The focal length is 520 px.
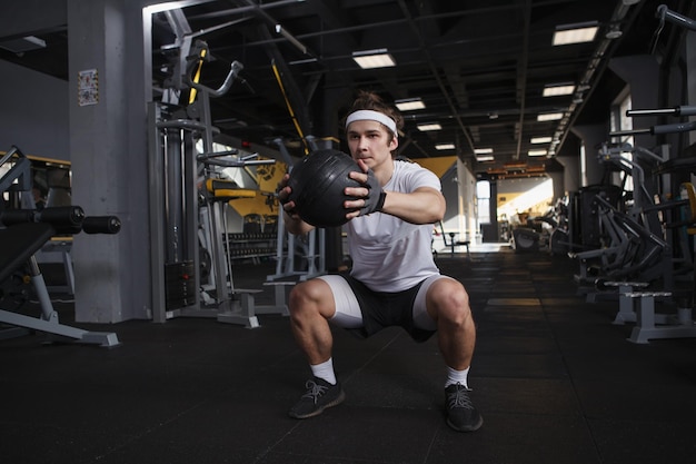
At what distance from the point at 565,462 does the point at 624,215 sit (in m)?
3.54

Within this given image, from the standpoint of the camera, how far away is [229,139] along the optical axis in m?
11.9

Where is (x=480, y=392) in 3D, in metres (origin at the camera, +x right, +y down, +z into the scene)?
(0.44, 0.53, 1.71)

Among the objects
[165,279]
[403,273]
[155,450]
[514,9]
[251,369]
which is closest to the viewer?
[155,450]

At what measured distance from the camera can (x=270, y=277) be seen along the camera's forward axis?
6109 mm

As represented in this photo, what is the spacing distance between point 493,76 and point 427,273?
783 centimetres

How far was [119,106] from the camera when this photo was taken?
132 inches

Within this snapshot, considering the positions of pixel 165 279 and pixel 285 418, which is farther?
pixel 165 279

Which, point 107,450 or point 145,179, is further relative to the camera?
point 145,179

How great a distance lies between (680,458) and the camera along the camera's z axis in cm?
114

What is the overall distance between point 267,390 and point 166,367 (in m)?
0.58

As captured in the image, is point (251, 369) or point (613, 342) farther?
point (613, 342)

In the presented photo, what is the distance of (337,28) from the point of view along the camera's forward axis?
242 inches

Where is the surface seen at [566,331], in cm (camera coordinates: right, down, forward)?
(117, 53, 277)

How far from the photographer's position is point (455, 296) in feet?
4.64

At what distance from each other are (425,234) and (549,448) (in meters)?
0.67

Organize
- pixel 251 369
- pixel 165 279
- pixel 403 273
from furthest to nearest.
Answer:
pixel 165 279 > pixel 251 369 > pixel 403 273

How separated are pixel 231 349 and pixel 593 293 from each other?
2.81 m

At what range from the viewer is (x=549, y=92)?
950 cm

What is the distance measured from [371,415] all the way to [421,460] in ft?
1.06

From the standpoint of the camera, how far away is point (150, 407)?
1602 mm

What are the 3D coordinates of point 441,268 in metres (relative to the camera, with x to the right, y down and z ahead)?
(1.38, 0.54, 7.60)

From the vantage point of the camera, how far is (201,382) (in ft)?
6.18
